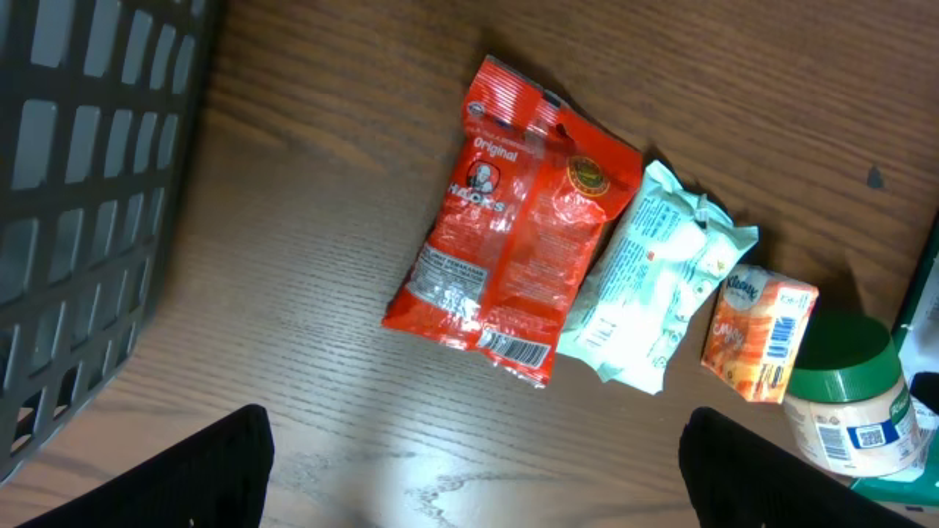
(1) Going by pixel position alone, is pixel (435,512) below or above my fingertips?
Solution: below
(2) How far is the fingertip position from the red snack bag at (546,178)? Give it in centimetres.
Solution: 18.8
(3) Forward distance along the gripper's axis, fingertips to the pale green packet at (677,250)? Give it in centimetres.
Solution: 18.8
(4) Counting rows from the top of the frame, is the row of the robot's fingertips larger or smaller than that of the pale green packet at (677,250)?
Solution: larger
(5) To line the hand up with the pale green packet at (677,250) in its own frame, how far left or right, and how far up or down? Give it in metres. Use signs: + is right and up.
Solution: +0.122, -0.045
